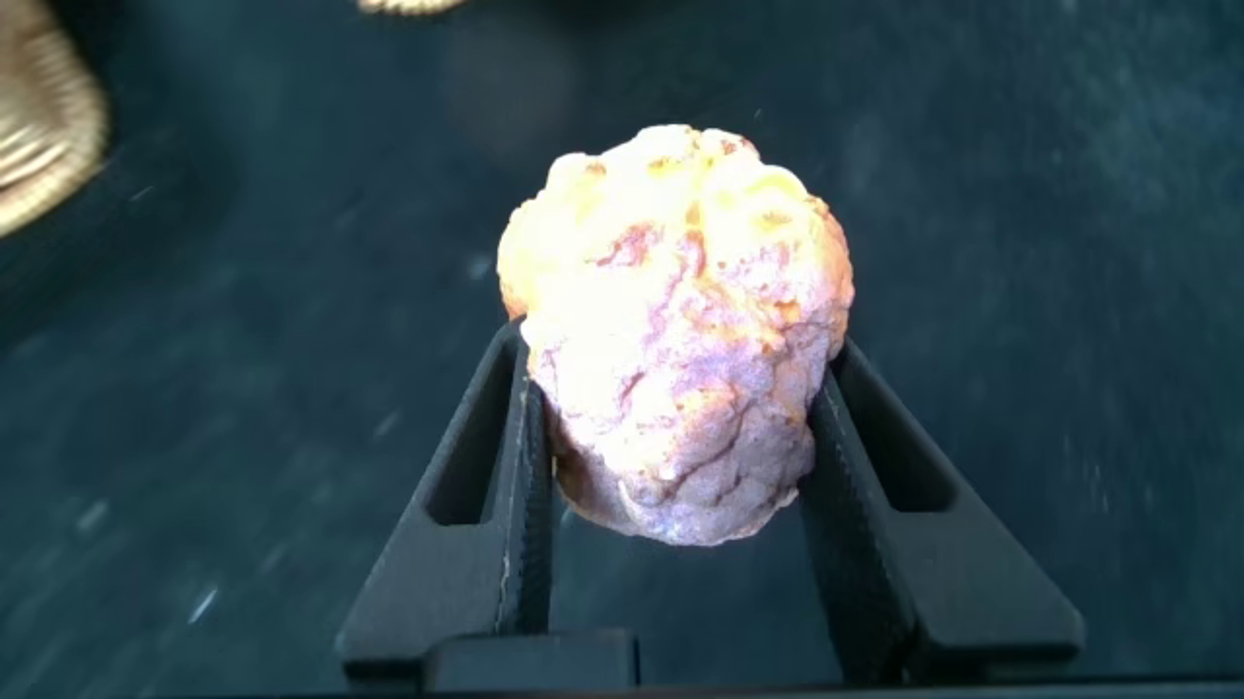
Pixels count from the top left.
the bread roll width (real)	52 mm.
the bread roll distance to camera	89 mm.
